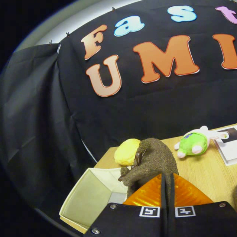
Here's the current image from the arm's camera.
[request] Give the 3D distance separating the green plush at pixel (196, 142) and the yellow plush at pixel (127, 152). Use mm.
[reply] Close to 312 millimeters.
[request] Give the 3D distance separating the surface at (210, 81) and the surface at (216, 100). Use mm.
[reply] Close to 145 millimeters.
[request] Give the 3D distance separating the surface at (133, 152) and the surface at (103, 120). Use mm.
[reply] Close to 510 millimeters.
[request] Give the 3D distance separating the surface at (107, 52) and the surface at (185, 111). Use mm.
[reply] Close to 740 millimeters.
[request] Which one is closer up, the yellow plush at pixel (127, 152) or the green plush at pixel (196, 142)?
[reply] The green plush is in front.
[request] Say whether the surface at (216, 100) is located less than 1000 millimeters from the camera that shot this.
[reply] Yes
